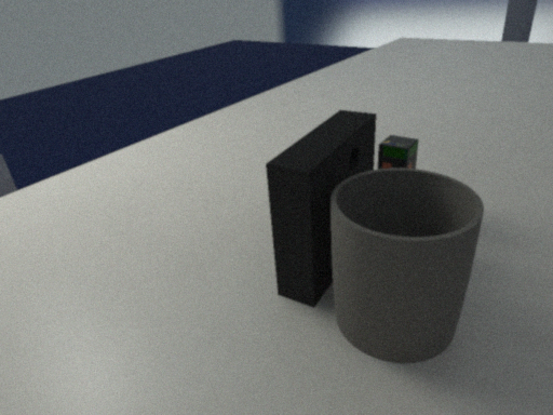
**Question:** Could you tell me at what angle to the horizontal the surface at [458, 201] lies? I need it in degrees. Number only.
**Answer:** 90

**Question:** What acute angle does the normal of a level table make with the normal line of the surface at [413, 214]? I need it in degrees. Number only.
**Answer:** 89

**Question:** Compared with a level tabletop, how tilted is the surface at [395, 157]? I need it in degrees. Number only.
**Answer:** 90

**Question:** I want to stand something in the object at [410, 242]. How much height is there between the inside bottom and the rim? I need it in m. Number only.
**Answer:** 0.10

